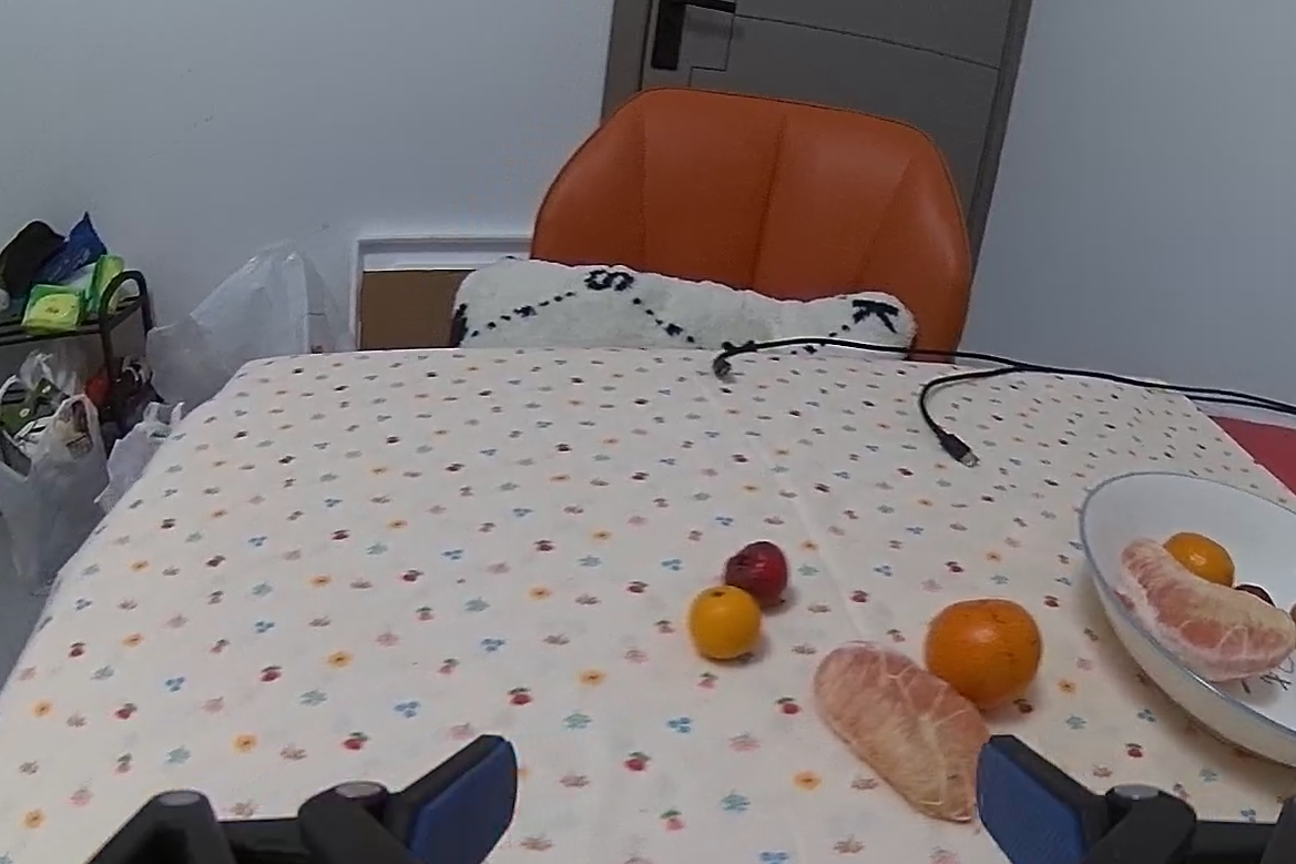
Operator: Quick check: the larger orange mandarin at <983, 649> wider than 2 centimetres?
Robot: yes
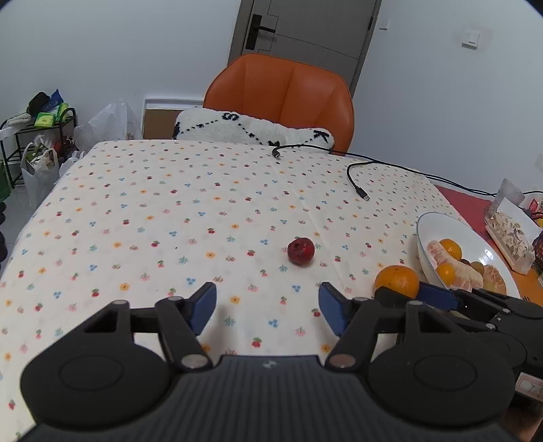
Operator: Quick check: the small dark red fruit at <300, 251> wider than 1 centimetre?
Robot: yes
